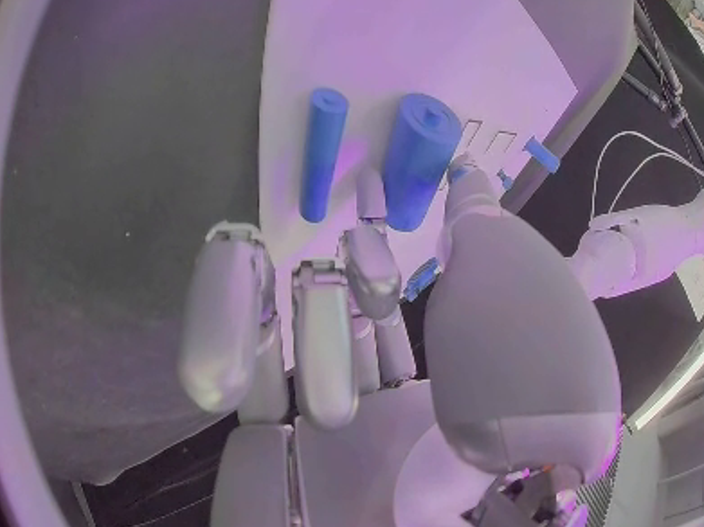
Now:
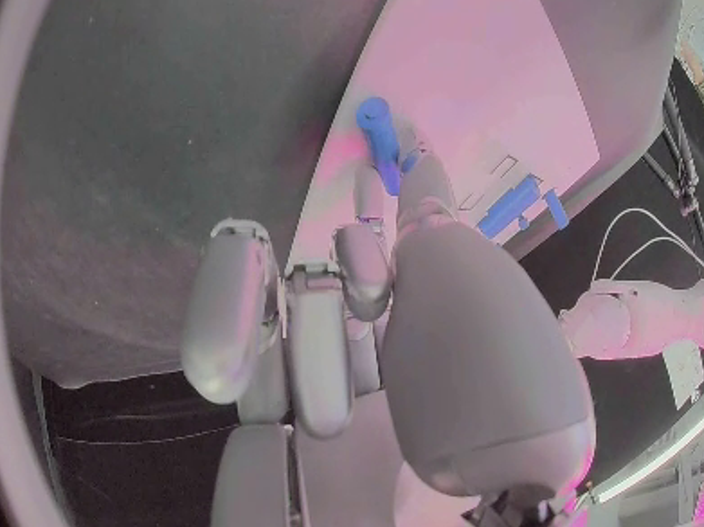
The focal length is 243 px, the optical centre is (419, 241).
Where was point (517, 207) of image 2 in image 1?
[496, 168]
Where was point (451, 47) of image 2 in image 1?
[364, 26]
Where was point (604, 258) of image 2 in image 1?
[599, 191]
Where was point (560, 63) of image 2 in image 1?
[508, 1]
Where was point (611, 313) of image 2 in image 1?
[614, 249]
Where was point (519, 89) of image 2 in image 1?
[464, 44]
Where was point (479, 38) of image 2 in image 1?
[396, 3]
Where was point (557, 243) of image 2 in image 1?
[550, 187]
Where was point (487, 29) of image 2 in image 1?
out of view
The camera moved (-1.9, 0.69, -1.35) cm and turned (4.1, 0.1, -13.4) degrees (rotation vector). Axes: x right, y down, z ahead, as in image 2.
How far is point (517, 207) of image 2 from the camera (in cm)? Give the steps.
Same point in image 1: (496, 168)
Lens distortion: too large to triangulate
Estimated depth ≈ 19.8 cm
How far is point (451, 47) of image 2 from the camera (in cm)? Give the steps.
Same point in image 1: (364, 26)
Lens distortion: too large to triangulate
Estimated depth ≈ 9.0 cm
